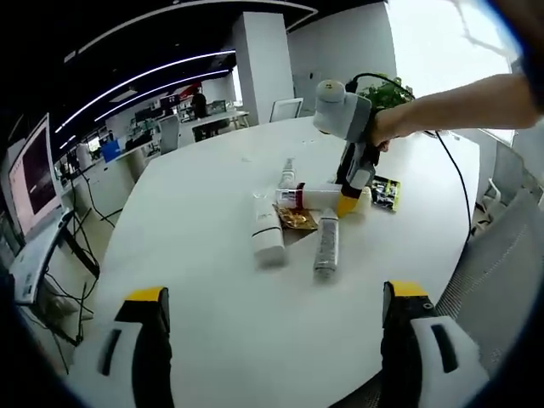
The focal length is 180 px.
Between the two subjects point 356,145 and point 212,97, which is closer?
point 356,145

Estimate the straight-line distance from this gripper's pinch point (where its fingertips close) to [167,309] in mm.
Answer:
81

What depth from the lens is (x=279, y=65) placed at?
7.570 feet

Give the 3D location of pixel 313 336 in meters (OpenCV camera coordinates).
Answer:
(0.038, 0.136, 0.145)

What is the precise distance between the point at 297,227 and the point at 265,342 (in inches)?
6.91

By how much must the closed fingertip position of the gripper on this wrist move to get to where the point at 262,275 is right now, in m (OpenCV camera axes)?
(-0.015, 0.042, 0.094)

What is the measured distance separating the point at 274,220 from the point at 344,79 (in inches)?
121.90

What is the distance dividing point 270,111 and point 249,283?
296.7 centimetres

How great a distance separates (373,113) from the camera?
0.620ft

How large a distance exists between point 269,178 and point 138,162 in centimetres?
268.8

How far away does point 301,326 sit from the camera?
156 millimetres

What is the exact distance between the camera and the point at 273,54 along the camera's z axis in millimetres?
2165

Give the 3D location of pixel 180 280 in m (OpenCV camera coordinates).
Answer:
(-0.138, 0.111, 0.218)

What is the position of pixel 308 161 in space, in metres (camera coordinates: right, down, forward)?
(0.092, -0.121, 0.497)

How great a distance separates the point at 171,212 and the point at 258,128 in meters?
0.800

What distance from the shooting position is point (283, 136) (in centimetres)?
76.8

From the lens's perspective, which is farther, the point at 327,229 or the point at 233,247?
the point at 233,247

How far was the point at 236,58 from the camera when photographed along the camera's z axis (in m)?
2.373

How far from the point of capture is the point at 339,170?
0.305 meters

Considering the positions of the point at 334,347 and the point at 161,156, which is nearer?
the point at 334,347

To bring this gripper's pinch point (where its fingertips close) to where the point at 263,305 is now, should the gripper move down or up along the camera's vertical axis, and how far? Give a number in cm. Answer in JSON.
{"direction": "down", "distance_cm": 6.6}

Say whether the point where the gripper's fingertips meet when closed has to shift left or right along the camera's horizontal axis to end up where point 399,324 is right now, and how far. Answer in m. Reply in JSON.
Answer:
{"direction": "right", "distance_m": 0.059}

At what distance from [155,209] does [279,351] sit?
1.397 ft

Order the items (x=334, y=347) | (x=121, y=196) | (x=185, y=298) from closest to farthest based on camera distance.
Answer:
1. (x=334, y=347)
2. (x=185, y=298)
3. (x=121, y=196)

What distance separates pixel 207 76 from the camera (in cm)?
461.8

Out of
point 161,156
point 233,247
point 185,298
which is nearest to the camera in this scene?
point 185,298

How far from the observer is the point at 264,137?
31.05 inches
